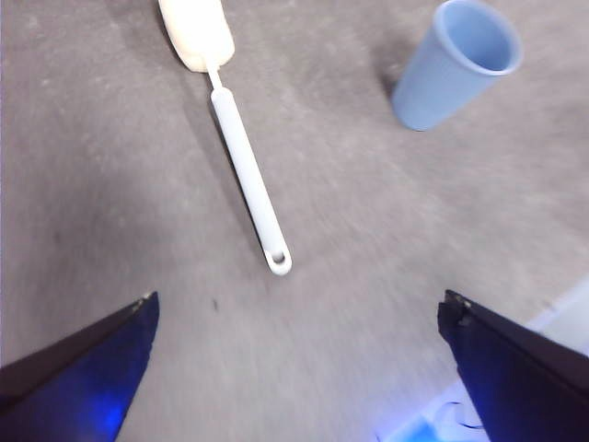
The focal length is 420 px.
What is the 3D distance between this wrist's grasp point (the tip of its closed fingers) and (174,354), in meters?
0.20

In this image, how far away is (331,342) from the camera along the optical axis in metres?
0.33

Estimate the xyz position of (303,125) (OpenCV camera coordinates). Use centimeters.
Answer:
(0.2, -9.3, 40.4)

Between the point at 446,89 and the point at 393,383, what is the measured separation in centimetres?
33.8

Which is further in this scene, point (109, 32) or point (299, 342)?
point (109, 32)

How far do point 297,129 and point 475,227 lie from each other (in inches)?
7.86

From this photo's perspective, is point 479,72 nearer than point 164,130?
Yes

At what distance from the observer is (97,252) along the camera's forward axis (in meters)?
0.31

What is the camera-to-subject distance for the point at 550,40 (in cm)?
57.3

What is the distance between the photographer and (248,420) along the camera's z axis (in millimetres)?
297

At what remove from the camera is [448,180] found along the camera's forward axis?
427mm

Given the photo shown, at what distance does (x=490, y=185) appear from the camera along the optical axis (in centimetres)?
44.1

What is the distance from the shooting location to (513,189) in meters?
0.45

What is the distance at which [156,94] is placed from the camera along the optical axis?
0.37 meters

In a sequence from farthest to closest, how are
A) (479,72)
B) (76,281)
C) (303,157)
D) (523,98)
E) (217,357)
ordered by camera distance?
(523,98) → (303,157) → (479,72) → (76,281) → (217,357)

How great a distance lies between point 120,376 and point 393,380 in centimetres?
5.9

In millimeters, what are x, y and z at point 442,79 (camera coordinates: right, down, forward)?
(121, -122, 362)

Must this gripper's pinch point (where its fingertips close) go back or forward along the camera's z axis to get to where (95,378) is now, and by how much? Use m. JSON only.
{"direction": "back", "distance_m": 0.051}

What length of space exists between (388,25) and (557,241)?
0.31 m

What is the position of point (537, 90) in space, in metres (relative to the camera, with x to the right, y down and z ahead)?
(0.294, -0.163, 0.523)

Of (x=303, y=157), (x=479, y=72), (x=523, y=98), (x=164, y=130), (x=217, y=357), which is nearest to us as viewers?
(x=217, y=357)

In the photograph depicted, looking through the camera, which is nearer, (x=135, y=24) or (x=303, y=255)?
(x=303, y=255)

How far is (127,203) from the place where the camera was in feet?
1.08

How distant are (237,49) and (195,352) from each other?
0.38 m

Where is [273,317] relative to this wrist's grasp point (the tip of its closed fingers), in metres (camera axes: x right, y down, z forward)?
(-0.022, 0.048, 0.195)

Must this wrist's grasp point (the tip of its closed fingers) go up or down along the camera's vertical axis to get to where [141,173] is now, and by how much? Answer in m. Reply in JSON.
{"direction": "up", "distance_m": 0.066}

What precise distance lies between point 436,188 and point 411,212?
0.142 ft
